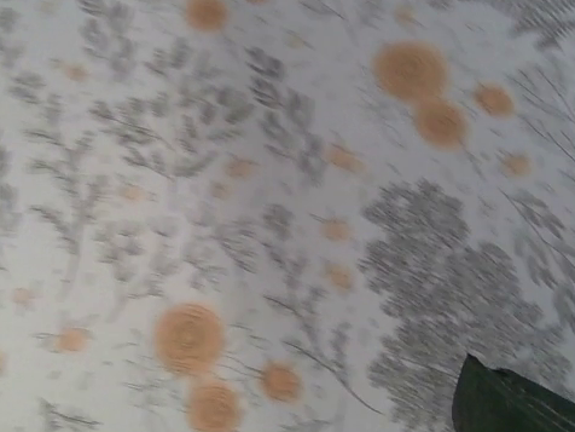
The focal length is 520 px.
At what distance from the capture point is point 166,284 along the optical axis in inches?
11.59

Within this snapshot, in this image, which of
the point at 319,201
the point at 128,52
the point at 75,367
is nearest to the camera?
the point at 75,367

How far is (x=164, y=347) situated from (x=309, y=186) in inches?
5.02

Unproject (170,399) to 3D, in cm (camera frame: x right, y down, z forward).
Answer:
(-6.4, 10.0, 27.5)

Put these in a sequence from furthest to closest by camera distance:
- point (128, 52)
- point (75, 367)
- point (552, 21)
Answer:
1. point (552, 21)
2. point (128, 52)
3. point (75, 367)

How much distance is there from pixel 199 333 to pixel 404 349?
0.370ft

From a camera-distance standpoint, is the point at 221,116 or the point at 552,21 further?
the point at 552,21

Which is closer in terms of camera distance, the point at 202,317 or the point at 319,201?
the point at 202,317

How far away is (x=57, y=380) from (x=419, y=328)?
0.203m

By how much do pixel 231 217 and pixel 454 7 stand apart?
212mm

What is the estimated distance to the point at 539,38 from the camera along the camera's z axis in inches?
14.42

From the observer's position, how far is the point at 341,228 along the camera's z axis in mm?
313

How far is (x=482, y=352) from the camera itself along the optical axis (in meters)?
0.297

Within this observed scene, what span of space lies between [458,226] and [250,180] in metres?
0.125

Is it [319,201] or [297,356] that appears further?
[319,201]

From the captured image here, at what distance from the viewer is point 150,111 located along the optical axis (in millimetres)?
328

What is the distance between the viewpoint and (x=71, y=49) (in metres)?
0.339

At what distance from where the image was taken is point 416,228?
1.040 feet

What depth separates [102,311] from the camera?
28.6 cm

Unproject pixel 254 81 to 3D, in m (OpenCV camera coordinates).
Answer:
(-0.023, -0.088, 0.341)

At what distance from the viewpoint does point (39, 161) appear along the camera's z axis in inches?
12.27

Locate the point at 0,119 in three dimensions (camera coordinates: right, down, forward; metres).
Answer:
(-0.189, -0.064, 0.319)

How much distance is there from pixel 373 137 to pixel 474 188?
6.6cm
